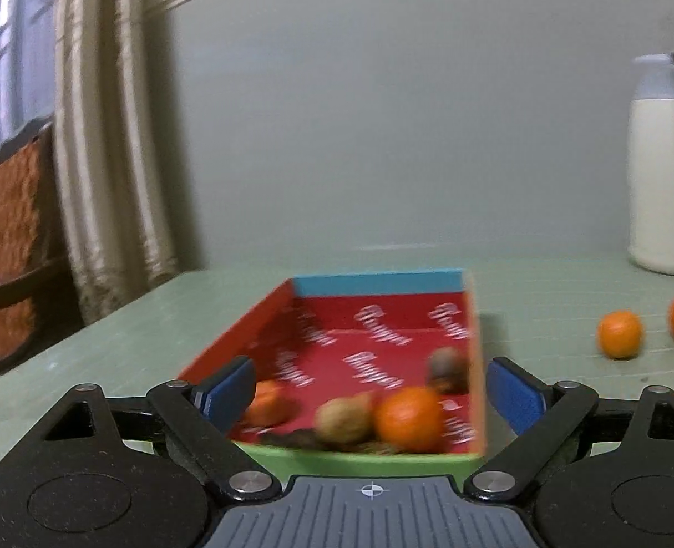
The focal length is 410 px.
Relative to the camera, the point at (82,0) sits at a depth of 55 cm.
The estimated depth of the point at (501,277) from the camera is 48 cm.
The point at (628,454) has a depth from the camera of 6 cm.
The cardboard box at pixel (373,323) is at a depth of 38 cm.
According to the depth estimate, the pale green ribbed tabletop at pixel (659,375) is 23 cm from the camera.
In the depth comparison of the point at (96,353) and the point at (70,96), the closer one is the point at (96,353).
